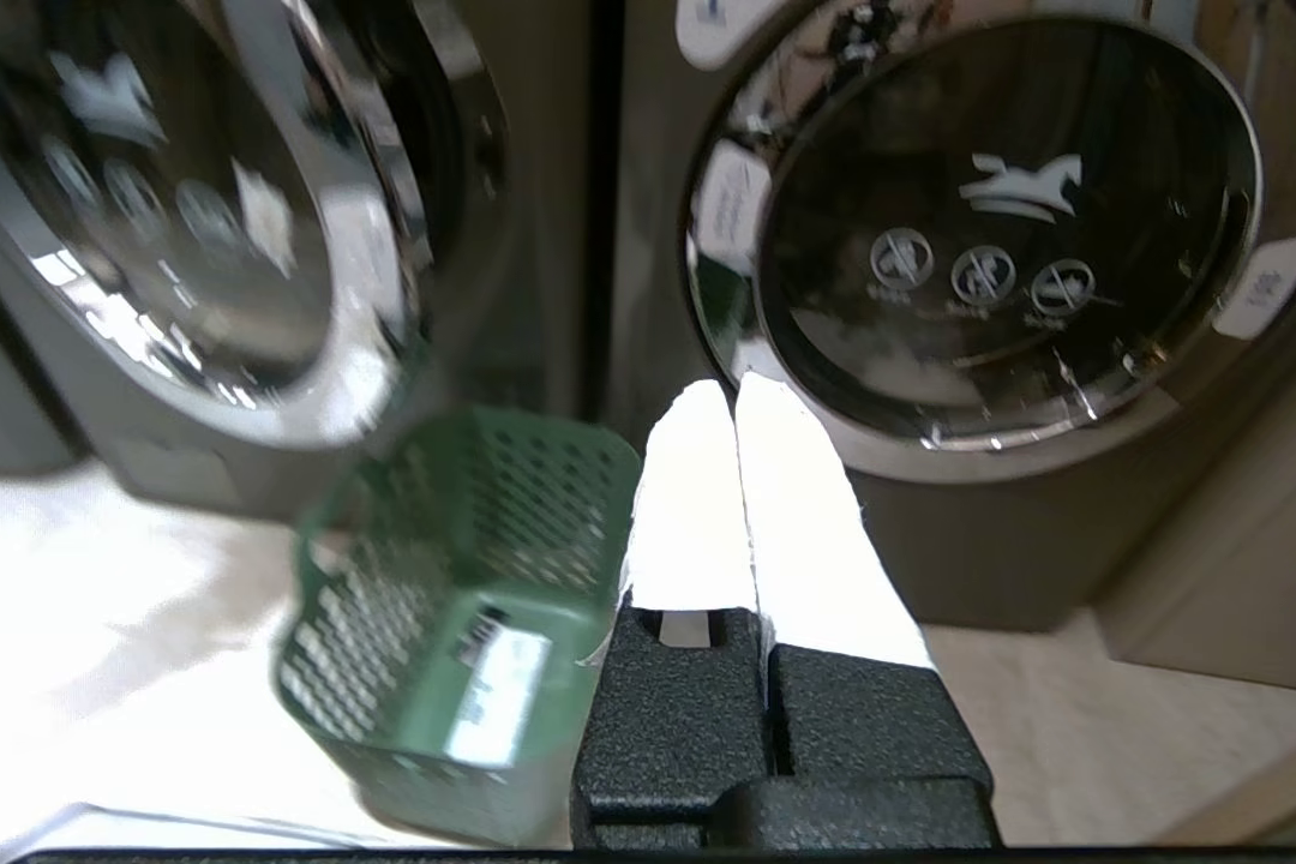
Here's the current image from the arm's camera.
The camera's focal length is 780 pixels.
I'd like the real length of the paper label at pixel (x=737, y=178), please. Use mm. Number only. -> 105
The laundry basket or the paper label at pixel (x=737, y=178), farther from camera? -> laundry basket
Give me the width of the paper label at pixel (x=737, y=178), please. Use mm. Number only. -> 56
